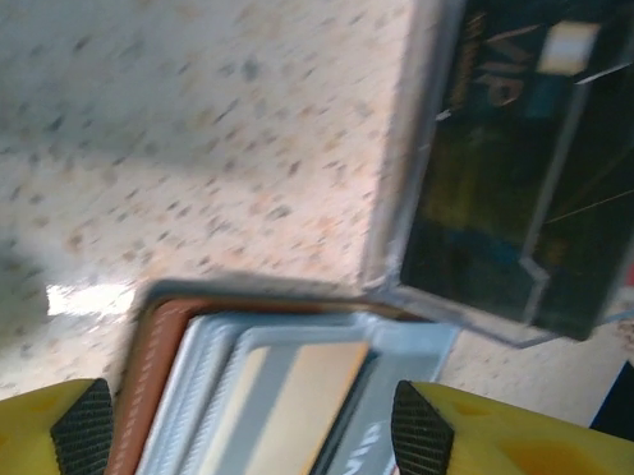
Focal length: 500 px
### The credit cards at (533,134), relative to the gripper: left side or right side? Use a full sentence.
In the photo, the credit cards at (533,134) is found to the right of the gripper.

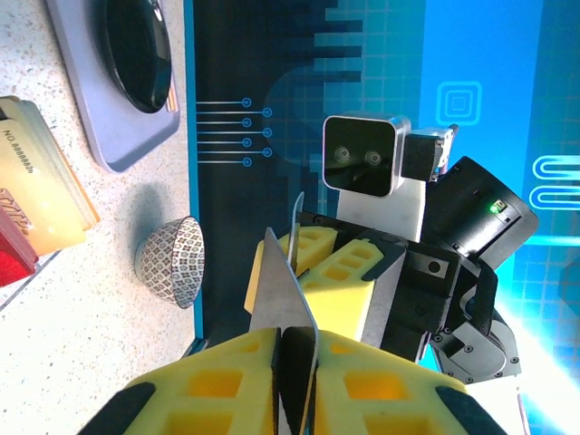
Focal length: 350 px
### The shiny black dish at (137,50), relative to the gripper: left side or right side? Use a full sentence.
In the photo, the shiny black dish at (137,50) is found to the left of the gripper.

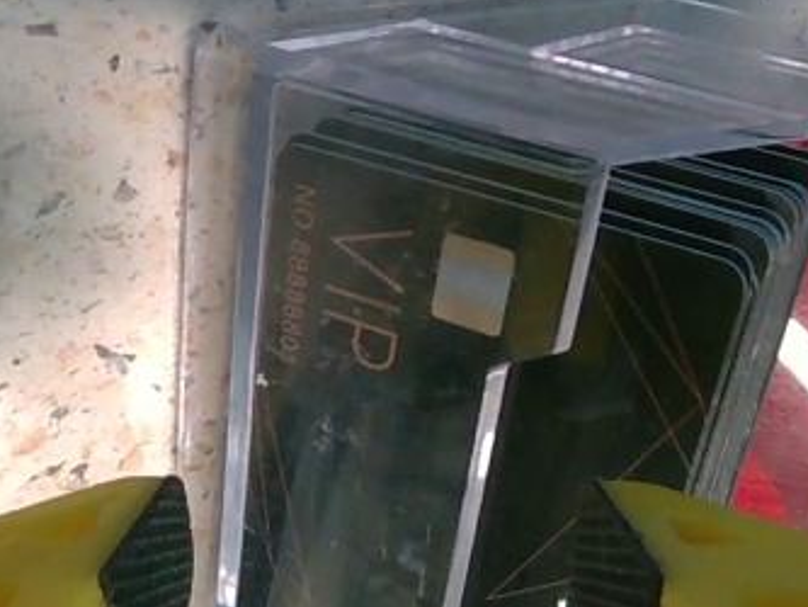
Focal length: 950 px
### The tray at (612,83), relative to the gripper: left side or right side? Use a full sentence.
In the photo, the tray at (612,83) is found to the right of the gripper.

